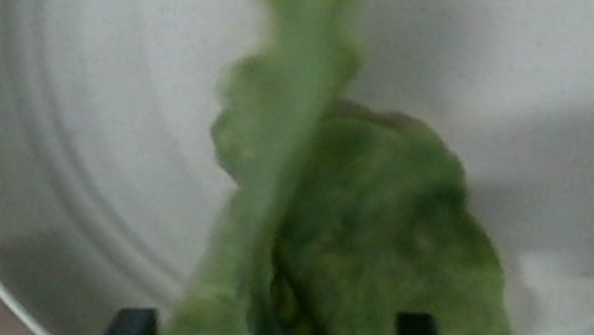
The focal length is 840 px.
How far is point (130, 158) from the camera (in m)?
0.190
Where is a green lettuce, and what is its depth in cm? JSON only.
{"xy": [346, 230], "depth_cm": 15.5}
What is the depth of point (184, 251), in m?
0.199
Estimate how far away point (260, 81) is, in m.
0.159
